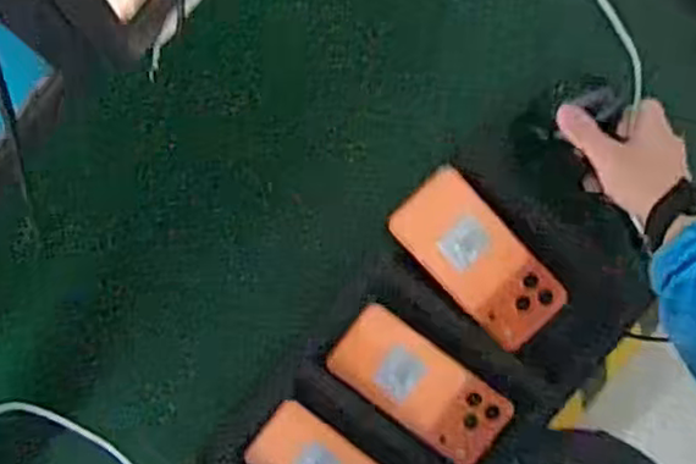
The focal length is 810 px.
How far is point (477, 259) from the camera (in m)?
0.721
